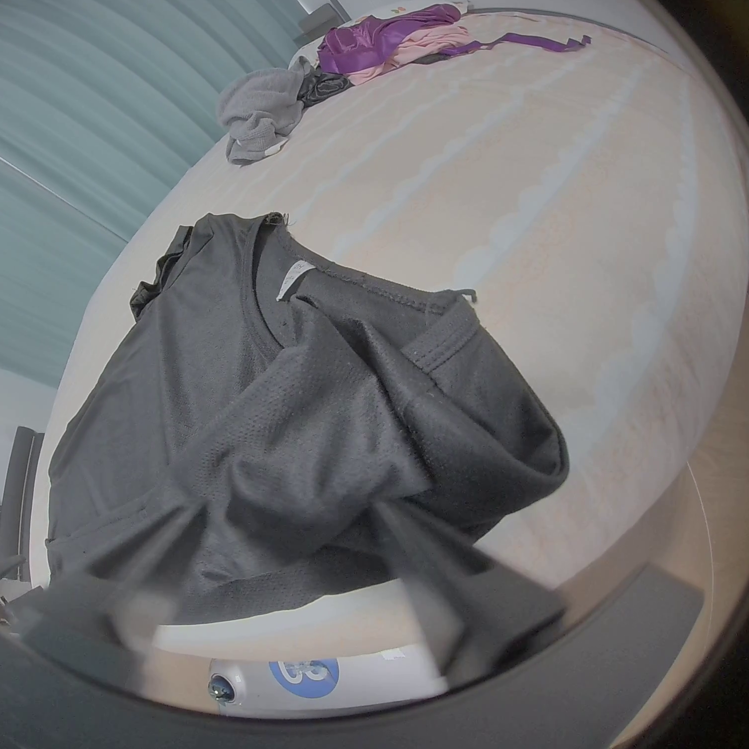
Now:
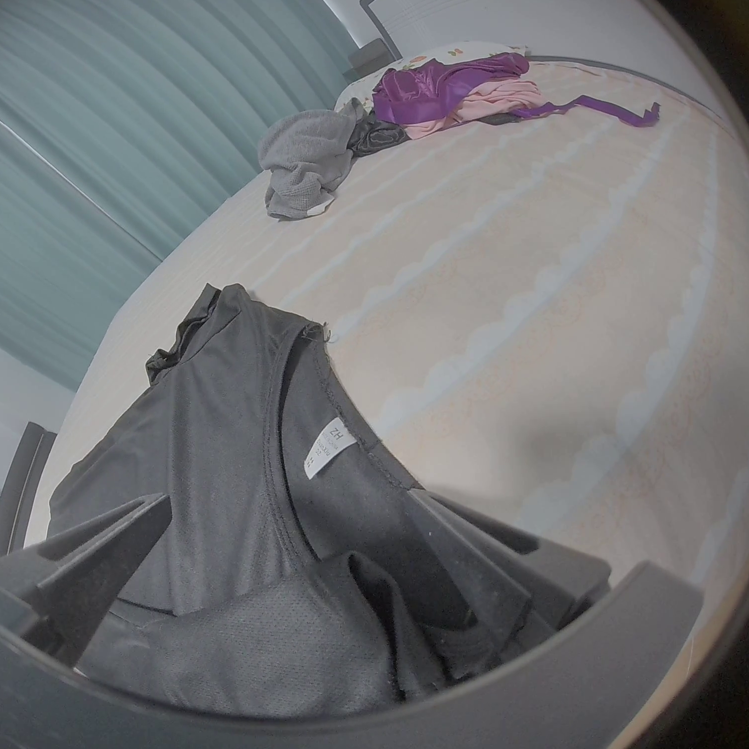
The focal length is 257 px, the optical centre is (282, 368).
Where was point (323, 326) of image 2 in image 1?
[283, 215]
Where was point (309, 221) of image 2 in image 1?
[267, 160]
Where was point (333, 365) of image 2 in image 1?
[293, 236]
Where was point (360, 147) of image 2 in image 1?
[309, 97]
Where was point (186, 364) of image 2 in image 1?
[167, 291]
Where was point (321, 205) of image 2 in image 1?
[276, 145]
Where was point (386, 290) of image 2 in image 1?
[331, 181]
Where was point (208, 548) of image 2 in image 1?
[200, 404]
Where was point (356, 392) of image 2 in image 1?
[313, 245]
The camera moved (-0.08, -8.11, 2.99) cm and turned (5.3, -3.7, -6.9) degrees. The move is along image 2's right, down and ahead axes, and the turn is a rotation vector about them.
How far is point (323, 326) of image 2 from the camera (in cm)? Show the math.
Same point in image 1: (283, 215)
Lens distortion: too large to triangulate
Depth ~ 19.2 cm
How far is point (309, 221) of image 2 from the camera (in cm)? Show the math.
Same point in image 1: (267, 160)
Lens distortion: too large to triangulate
Depth ~ 31.2 cm
